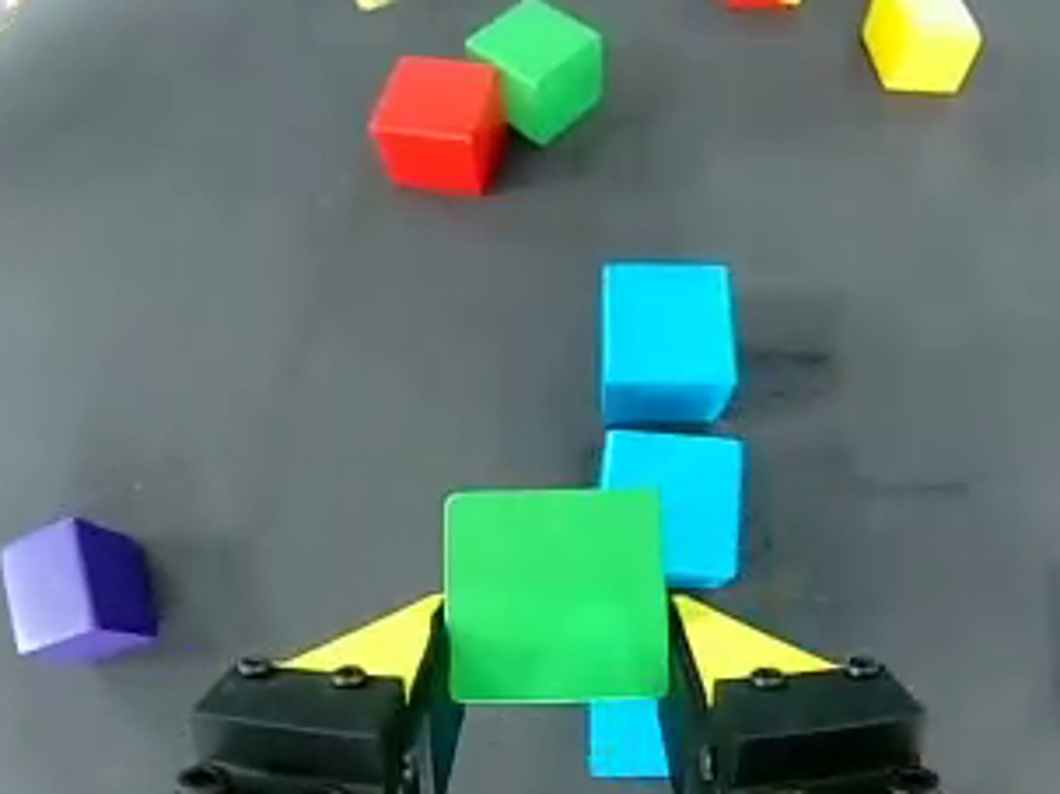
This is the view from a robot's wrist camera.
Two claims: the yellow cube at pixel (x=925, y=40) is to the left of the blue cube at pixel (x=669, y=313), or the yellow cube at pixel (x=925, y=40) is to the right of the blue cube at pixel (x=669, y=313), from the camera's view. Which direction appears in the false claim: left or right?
left
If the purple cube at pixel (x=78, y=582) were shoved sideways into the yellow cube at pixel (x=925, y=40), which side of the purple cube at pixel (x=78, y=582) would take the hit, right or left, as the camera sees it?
right
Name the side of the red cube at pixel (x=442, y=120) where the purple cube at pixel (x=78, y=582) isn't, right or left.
right
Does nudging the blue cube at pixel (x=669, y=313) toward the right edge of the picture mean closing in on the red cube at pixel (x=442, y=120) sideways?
no
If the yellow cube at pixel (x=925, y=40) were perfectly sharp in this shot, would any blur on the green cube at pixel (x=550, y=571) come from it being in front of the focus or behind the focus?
in front of the focus
